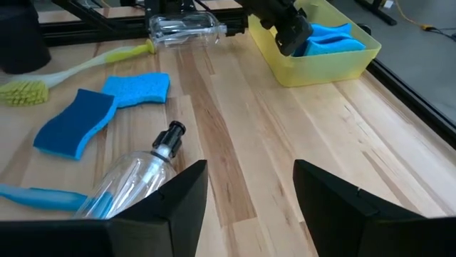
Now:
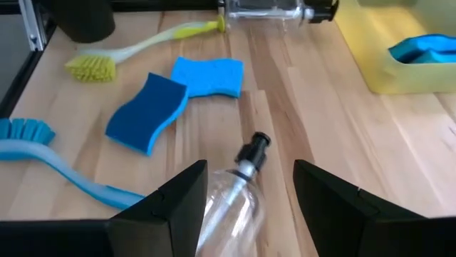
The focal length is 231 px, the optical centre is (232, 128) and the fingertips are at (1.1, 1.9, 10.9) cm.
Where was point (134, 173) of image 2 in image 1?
[63, 175]
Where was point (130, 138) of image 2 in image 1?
[58, 146]
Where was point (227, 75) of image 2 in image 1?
[154, 85]
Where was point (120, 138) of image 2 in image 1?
[48, 147]
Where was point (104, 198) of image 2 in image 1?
[22, 198]
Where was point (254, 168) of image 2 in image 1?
[170, 150]
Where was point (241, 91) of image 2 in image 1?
[167, 97]
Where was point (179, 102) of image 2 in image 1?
[107, 110]
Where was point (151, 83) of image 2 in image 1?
[80, 97]
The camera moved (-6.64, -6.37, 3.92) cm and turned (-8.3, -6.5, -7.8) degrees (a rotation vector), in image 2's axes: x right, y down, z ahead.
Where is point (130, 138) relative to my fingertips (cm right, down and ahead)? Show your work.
Match in image 1: (58, 146)
Lens distortion: small
Without the rotation = (58, 146) rotated by (8.3, 6.5, 7.8) degrees = (96, 92)
Parallax in y = 92 - 138 = -46 px
Pixels from centre = 92 - 128 = -36 px
Depth = (focal length * move down - pixels from centre * move ahead) / parallax = (231 * (-6.37) - (-36) * 3.92) / (-46) = (-1471.47 - (-141.12)) / (-46) = -1330.35 / (-46) = 28.9 cm
Right of the camera = (x - centre x) * depth / focal length = (130 - 232) * 28.9 / 231 = -12.8 cm
Down from the camera = (y - centre y) * depth / focal length = (138 - 128) * 28.9 / 231 = 1.3 cm
Offset = (right, down, depth) - fingertips = (-12.8, 1.3, 28.9) - (1.1, 1.9, 10.9) = (-13.9, -0.6, 18.0) cm
Between the fingers? no
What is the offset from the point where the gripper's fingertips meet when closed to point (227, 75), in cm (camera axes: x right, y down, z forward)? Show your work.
Match in image 1: (154, 85)
Lens distortion: small
Without the rotation = (154, 85) rotated by (8.3, 6.5, 7.8) degrees = (188, 42)
Parallax in x = 188 - 227 = -39 px
Pixels from centre = 188 - 232 = -44 px
Depth = (focal length * move right - pixels from centre * move ahead) / parallax = (231 * (-6.64) - (-44) * 3.92) / (-39) = (-1533.84 - (-172.48)) / (-39) = -1361.36 / (-39) = 34.9 cm
Right of the camera = (x - centre x) * depth / focal length = (227 - 232) * 34.9 / 231 = -0.8 cm
Down from the camera = (y - centre y) * depth / focal length = (75 - 128) * 34.9 / 231 = -8.0 cm
Offset = (right, down, depth) - fingertips = (-0.8, -8.0, 34.9) - (1.1, 1.9, 10.9) = (-1.9, -9.9, 24.0) cm
Between the fingers? no
